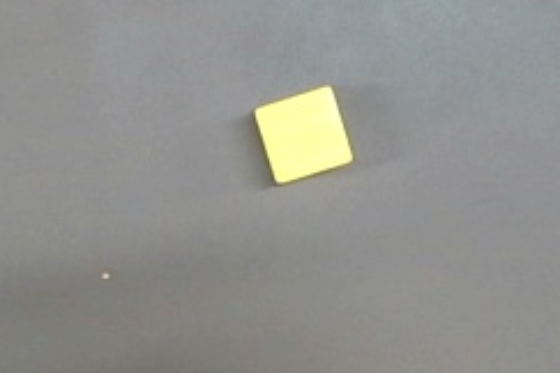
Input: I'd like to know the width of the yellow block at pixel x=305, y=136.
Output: 4.9 centimeters
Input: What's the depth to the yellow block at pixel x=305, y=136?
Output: 55.9 centimeters
